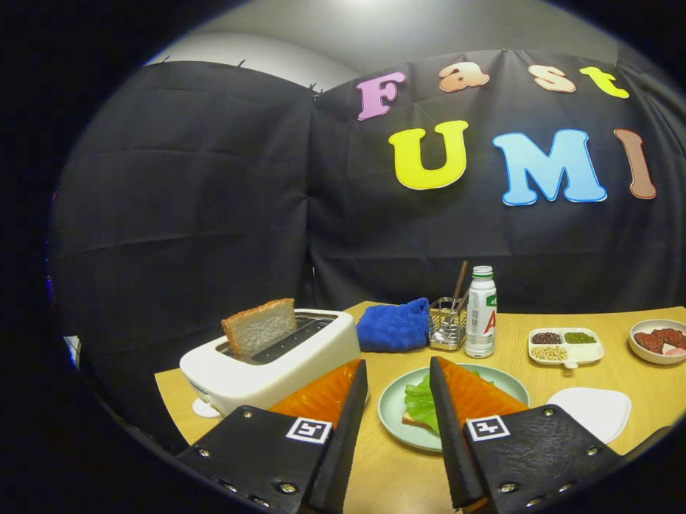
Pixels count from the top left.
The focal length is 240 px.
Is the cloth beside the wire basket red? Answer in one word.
No

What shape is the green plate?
Round

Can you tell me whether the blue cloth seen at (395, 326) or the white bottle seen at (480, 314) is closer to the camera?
the white bottle

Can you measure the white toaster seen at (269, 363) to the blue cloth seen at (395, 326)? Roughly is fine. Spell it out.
fourteen inches

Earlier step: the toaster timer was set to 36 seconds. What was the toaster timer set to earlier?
36 seconds

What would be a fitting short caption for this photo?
Robot gripper at a breakfast table

